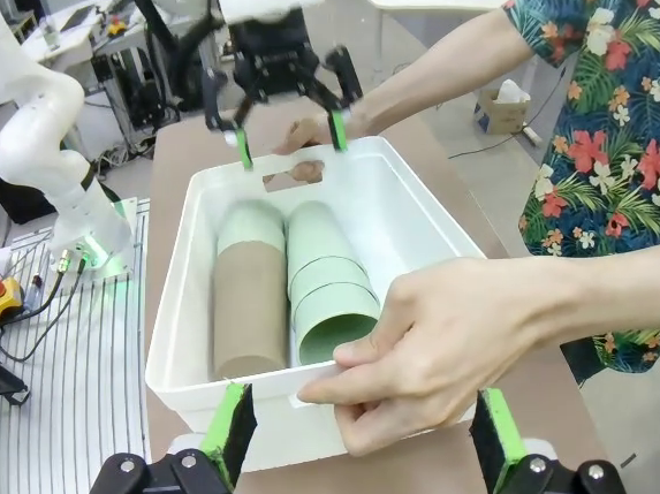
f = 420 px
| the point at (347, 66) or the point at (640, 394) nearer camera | the point at (347, 66) |
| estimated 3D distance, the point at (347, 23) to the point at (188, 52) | 3.435m |
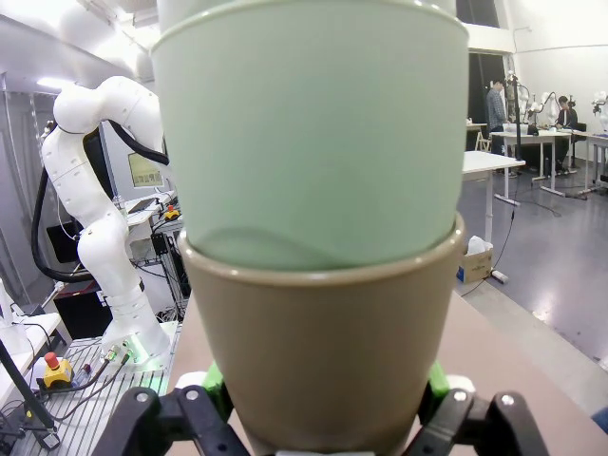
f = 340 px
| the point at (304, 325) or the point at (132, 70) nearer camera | the point at (304, 325) |
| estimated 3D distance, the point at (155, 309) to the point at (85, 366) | 1.757m |
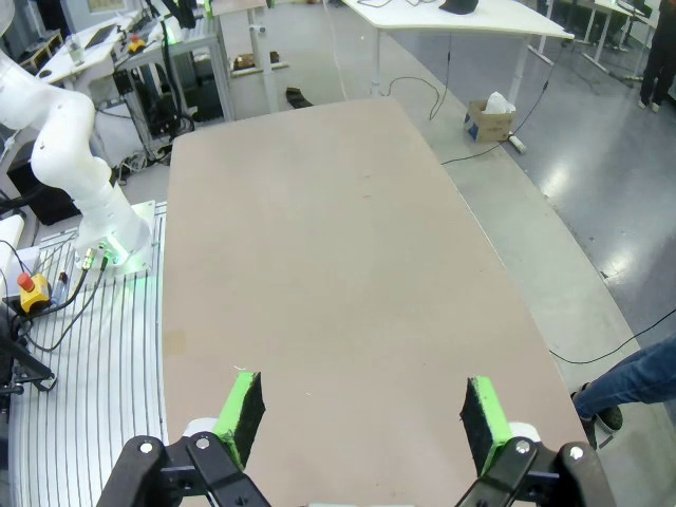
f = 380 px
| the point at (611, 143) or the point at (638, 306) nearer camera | the point at (638, 306) |
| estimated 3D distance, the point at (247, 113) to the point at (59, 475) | 2.445m |
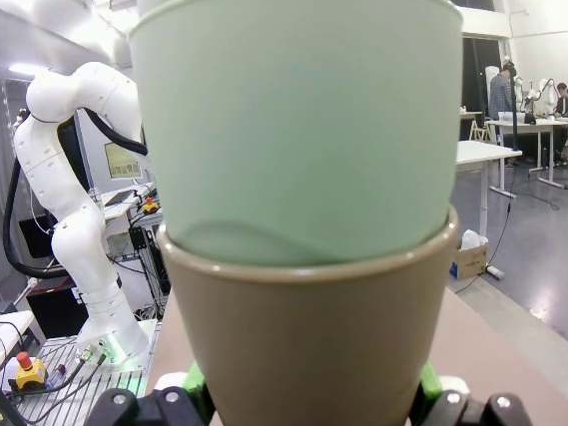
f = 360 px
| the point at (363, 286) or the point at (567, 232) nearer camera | the point at (363, 286) |
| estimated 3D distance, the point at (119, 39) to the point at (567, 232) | 5.498m |
